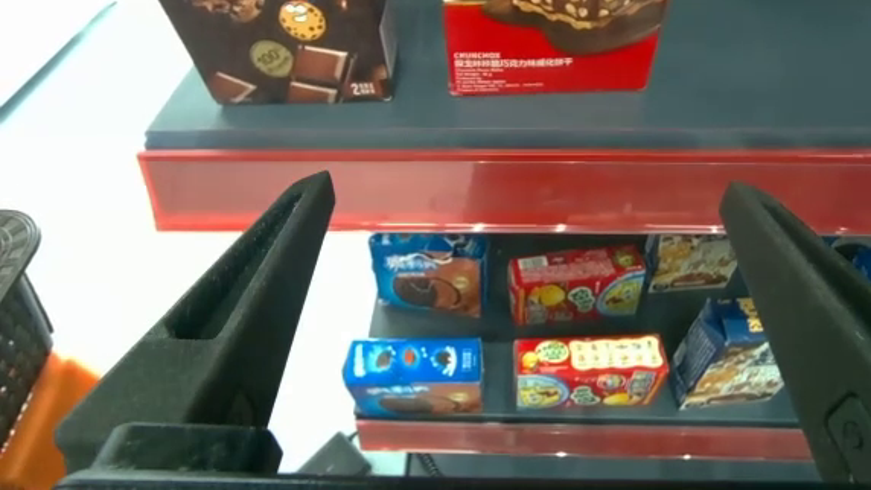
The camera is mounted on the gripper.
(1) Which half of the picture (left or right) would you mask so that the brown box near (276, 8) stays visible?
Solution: Right.
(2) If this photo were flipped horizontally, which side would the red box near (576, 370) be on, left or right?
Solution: Left.
